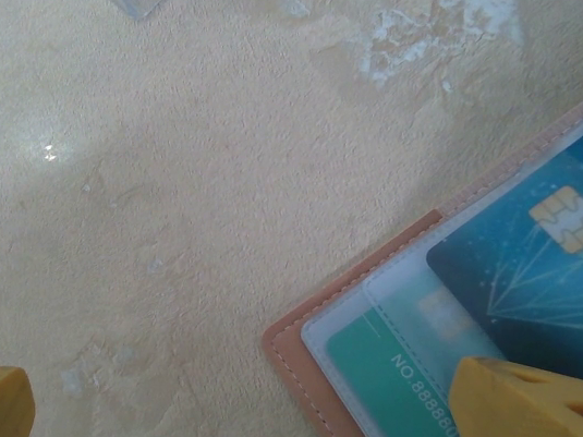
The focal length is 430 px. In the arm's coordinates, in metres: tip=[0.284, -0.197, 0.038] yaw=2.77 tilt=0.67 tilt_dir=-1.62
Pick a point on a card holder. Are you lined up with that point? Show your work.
Card holder: pixel (289, 342)
Going straight down, the gripper lands at: (259, 365)
Error right in the picture ≈ 0.008 m
Error up in the picture ≈ 0.006 m
Picture right, in the arm's axes = (cos(yaw), sin(yaw)) = (cos(2.77), sin(2.77)) = (-0.932, 0.363)
Picture up, in the arm's axes = (-sin(yaw), cos(yaw)) = (-0.363, -0.932)
Move = error right × picture right + error up × picture up = 0.008 × (-0.932, 0.363) + 0.006 × (-0.363, -0.932) = (-0.010, -0.003) m
New position = tip + move = (0.284, -0.197) + (-0.010, -0.003) = (0.274, -0.200) m
Distance to move = √((-0.010)² + (-0.003)²) = 0.010 m
Lined up (within 0.02 m)? 0.010 < 0.02, so yes
